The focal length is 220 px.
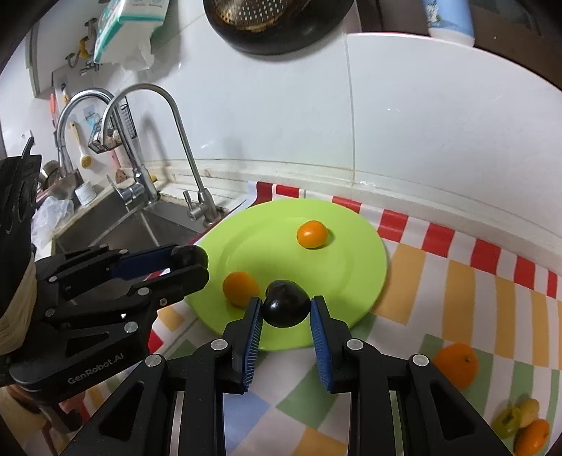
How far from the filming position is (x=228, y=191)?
429mm

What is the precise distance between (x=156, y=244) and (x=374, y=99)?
41.7 centimetres

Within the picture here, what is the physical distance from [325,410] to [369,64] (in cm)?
33.4

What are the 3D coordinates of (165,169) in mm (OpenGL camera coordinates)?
(-331, 172, -564)

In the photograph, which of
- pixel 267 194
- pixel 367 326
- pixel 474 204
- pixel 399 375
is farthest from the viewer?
pixel 267 194

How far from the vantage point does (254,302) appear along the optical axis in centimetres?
11.2

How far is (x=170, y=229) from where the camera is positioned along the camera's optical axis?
0.398 metres

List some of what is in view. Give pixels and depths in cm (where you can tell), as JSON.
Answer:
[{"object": "striped cloth", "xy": [463, 283], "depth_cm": 18.0}, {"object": "colander", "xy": [268, 16]}]

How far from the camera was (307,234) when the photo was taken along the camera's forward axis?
246 millimetres

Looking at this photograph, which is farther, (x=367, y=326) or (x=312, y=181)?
(x=312, y=181)

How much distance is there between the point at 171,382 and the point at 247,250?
0.216 m

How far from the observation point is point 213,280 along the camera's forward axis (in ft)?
0.761

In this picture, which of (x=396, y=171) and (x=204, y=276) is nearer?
(x=204, y=276)

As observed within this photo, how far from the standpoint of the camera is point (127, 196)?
17.95 inches

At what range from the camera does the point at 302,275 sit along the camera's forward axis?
0.229 meters

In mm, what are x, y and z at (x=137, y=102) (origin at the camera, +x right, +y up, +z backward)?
(-416, 372, -473)

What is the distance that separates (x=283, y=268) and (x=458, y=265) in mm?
212

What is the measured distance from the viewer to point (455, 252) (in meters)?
0.212
